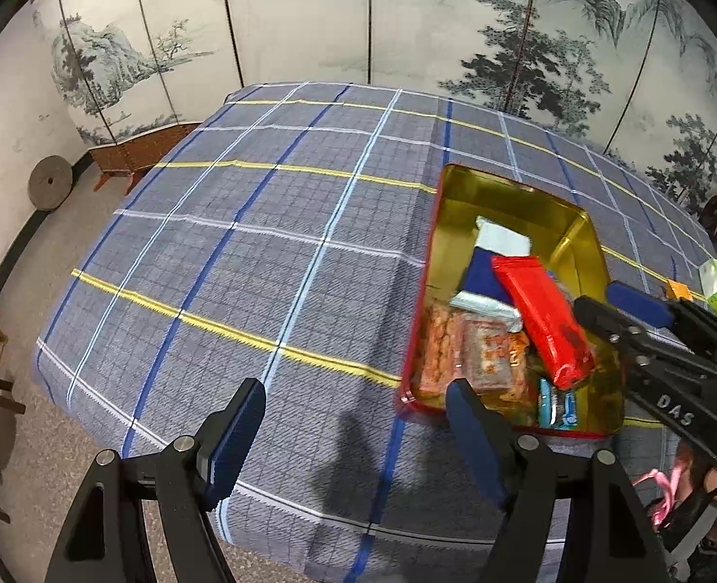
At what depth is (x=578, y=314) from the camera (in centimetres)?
14.2

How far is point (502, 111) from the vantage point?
2.677 ft

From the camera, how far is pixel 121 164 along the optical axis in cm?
131.3

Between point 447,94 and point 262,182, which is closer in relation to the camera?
point 262,182

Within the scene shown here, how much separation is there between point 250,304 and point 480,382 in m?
0.188

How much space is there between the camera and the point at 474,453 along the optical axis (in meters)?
0.078

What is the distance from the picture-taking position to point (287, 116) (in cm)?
43.1

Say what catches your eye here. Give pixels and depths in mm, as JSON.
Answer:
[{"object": "blue-grey plaid tablecloth", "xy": [260, 246], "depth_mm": 274}]

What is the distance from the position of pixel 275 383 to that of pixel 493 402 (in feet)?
0.520

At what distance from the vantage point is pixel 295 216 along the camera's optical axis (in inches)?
11.63

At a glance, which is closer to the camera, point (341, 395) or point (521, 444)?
point (521, 444)

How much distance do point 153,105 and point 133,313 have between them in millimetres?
1474

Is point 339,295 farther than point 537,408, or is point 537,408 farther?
point 339,295

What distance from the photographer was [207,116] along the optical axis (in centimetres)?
108.6

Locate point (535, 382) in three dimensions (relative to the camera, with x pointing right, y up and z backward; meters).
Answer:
(0.132, -0.066, -0.186)

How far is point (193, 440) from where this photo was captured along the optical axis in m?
0.070

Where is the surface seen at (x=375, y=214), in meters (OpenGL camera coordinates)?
(0.017, 0.078, -0.297)
